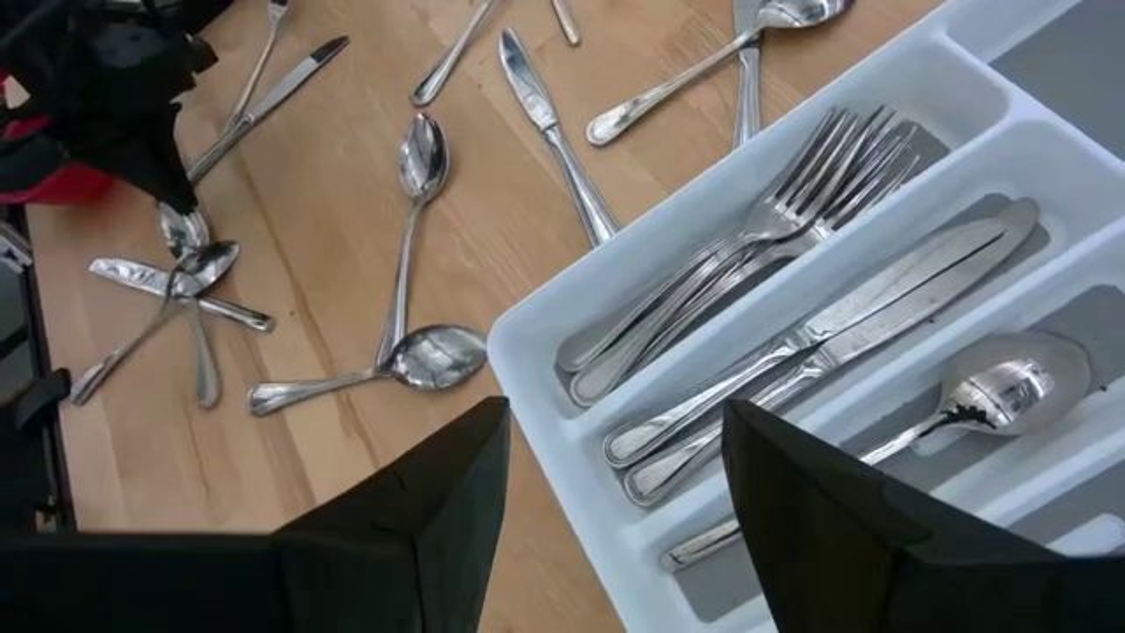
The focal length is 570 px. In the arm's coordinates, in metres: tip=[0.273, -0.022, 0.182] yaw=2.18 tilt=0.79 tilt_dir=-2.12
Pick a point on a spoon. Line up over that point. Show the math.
Spoon: at (985, 396)
Spot straight below the gripper: (732, 482)
Offset right in the image ≈ 0.105 m
Offset up in the image ≈ 0.030 m
Image right, in the arm's axes = (cos(yaw), sin(yaw)) = (cos(2.18), sin(2.18)) = (-0.572, 0.820)
Image up, in the arm's axes = (-sin(yaw), cos(yaw)) = (-0.820, -0.572)
Move = offset right × image right + offset up × image up = 0.105 × (-0.572, 0.820) + 0.030 × (-0.820, -0.572) = (-0.085, 0.069) m
New position = tip + move = (0.273, -0.022) + (-0.085, 0.069) = (0.188, 0.047) m
Length of the move = √((-0.085)² + 0.069²) = 0.109 m
Lined up already (within 0.02 m)? 0.109 ≥ 0.02, so no
